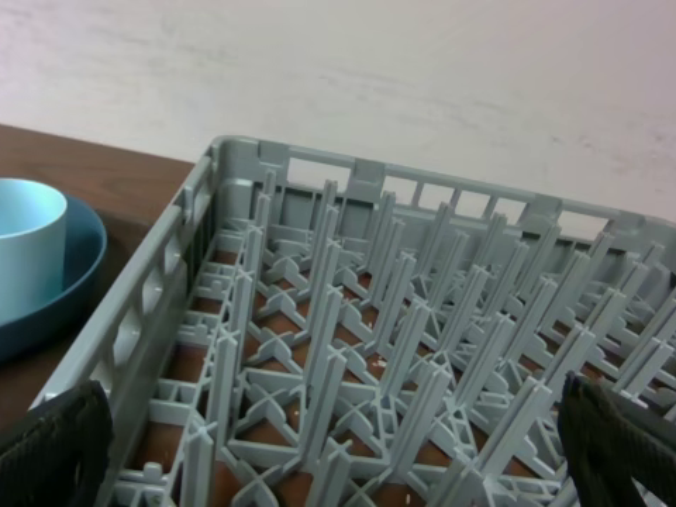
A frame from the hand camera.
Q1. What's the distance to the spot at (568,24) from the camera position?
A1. 51.2cm

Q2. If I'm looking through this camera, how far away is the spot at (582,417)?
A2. 8.3cm

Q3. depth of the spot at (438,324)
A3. 40.0cm

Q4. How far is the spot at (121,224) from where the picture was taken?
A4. 43.2cm

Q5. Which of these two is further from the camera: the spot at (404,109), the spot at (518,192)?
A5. the spot at (404,109)

